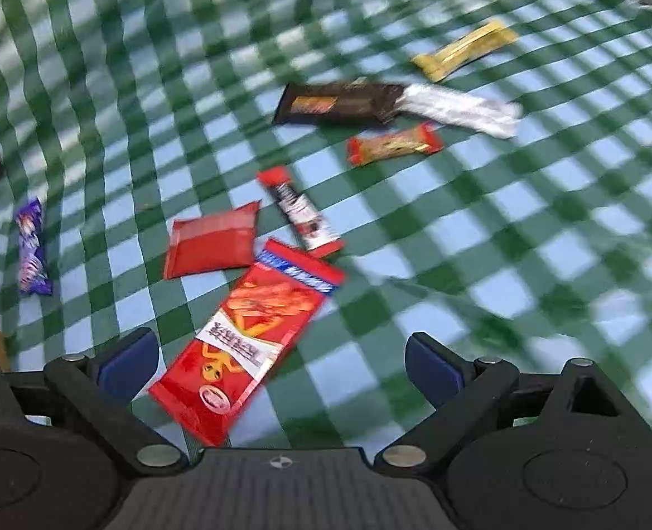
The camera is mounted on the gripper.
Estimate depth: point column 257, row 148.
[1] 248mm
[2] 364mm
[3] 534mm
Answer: [2]
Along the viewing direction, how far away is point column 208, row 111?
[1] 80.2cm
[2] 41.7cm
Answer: [2]
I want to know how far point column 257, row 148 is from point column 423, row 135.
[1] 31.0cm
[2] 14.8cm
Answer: [2]
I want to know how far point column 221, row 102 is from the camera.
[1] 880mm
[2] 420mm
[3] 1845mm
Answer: [2]
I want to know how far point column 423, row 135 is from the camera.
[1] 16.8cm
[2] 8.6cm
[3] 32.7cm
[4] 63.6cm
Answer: [3]
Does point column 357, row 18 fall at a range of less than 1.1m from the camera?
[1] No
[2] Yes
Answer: [2]
